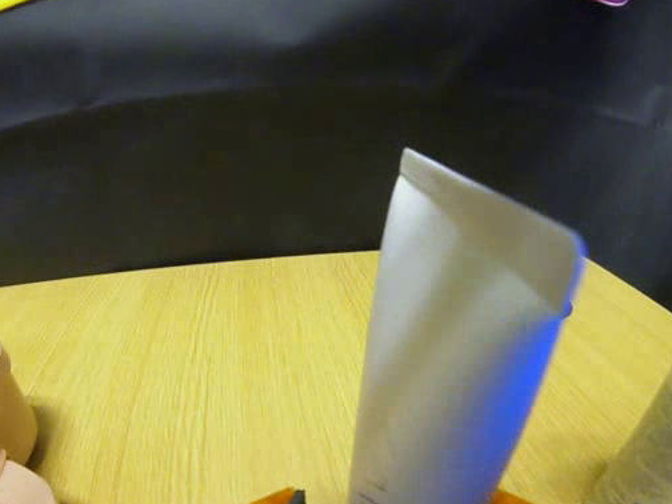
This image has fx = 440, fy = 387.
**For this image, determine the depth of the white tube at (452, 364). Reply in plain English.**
The camera is 64 millimeters from the white tube at (452, 364).

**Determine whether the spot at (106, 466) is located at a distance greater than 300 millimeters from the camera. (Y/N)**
N.

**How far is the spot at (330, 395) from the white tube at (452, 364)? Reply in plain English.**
Close to 165 millimeters.

